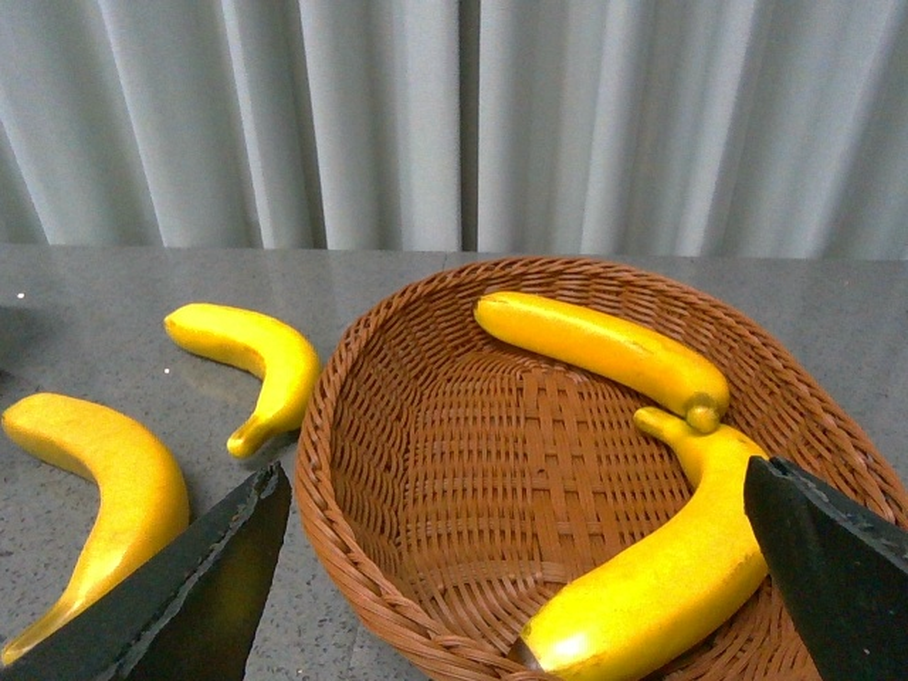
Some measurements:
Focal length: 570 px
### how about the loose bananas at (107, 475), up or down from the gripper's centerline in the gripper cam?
Down.

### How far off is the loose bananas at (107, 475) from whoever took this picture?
~28.5cm.

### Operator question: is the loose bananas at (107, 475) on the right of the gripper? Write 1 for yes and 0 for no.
0

